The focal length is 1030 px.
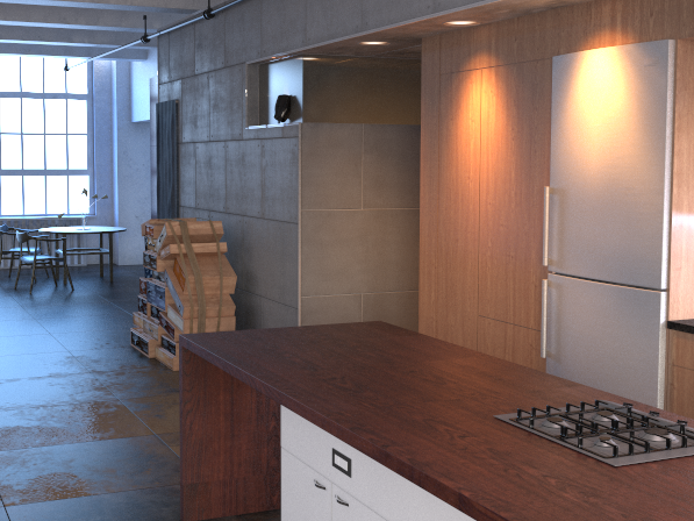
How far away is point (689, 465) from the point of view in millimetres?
3006

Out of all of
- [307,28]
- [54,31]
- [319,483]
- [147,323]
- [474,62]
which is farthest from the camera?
[54,31]

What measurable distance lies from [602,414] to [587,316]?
7.29 feet

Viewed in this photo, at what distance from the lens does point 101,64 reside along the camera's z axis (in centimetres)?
1795

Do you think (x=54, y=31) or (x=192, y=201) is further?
(x=54, y=31)

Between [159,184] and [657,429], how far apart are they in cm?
940

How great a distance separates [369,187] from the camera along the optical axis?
8.50 metres

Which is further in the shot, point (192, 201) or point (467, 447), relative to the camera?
point (192, 201)

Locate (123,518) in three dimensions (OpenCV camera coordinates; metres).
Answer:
(-1.15, 1.33, 5.31)

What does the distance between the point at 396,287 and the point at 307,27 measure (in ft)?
7.50

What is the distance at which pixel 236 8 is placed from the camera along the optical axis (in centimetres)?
946

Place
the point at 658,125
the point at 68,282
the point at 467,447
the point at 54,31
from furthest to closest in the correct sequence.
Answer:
1. the point at 68,282
2. the point at 54,31
3. the point at 658,125
4. the point at 467,447

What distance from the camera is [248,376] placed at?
168 inches

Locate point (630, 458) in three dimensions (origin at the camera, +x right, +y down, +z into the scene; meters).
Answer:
(0.83, 0.58, 3.05)

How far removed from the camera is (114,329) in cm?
1118

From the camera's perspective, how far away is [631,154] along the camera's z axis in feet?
17.4

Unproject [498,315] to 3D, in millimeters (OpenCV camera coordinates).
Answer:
(964, 352, 6589)

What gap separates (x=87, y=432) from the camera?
22.9ft

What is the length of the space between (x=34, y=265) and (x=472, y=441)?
11936 mm

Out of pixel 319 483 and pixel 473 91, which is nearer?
pixel 319 483

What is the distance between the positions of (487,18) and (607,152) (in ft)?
4.45

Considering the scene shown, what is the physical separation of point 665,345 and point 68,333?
7332 millimetres

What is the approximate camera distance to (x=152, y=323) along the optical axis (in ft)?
31.6
